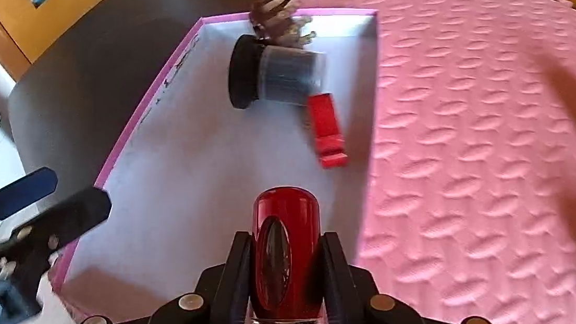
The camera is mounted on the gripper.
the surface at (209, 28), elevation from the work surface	0.02 meters
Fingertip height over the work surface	0.06 meters
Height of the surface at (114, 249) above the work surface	0.00 meters
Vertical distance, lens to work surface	0.18 meters
